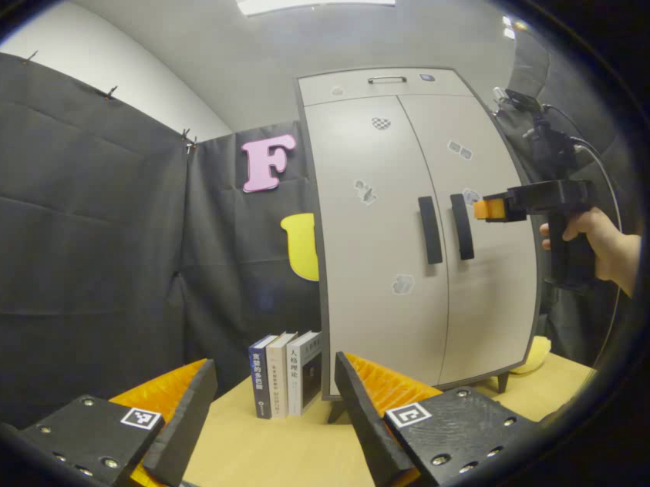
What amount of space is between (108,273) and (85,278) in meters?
0.11

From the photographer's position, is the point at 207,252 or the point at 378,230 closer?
the point at 378,230

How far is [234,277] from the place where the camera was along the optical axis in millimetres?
1101

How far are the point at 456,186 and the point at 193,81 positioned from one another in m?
2.62

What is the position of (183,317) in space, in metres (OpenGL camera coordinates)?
(-0.664, -0.416, -0.995)

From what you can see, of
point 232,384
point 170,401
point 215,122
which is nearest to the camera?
point 170,401

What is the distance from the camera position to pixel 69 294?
0.45 metres

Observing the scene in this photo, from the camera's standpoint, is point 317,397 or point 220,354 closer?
point 317,397

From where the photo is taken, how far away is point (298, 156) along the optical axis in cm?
121.0

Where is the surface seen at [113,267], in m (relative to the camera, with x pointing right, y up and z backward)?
(-0.763, -0.107, -0.656)

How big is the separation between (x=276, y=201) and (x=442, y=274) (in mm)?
886

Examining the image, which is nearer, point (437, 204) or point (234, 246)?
point (437, 204)

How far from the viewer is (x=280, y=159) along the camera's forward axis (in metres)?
1.21

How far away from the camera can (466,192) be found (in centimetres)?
48.6

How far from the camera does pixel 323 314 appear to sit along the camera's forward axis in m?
0.52

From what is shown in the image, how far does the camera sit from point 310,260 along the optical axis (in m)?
1.08

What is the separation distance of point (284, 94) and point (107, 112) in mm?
2129

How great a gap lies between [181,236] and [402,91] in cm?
118.5

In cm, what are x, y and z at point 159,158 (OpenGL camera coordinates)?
(-80.7, 49.7, -96.6)

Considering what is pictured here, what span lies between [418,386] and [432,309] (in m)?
0.43

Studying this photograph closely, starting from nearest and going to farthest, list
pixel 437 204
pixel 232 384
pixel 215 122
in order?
pixel 437 204, pixel 232 384, pixel 215 122

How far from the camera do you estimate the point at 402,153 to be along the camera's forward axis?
0.53m

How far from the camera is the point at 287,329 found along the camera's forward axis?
1.06 meters
